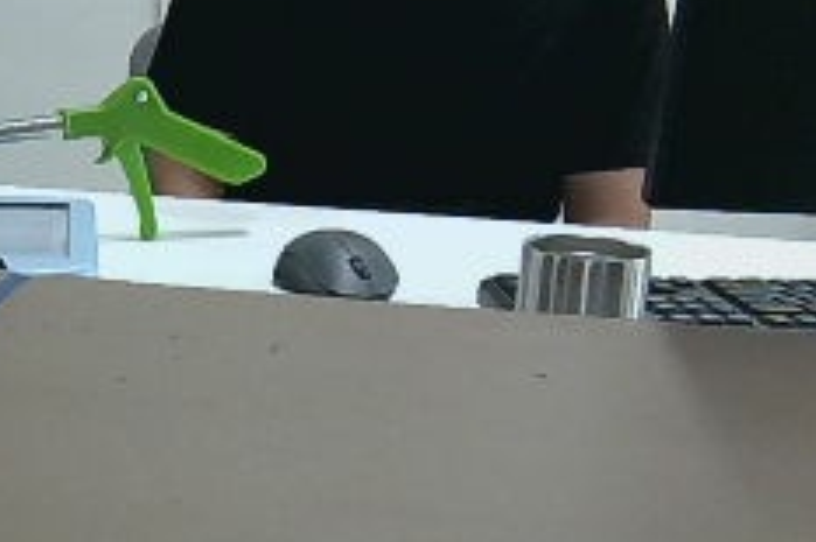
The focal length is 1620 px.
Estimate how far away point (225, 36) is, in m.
1.54
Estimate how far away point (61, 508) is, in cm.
46.1
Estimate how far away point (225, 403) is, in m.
0.56
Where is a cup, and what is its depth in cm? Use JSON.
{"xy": [569, 271], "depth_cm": 71.1}
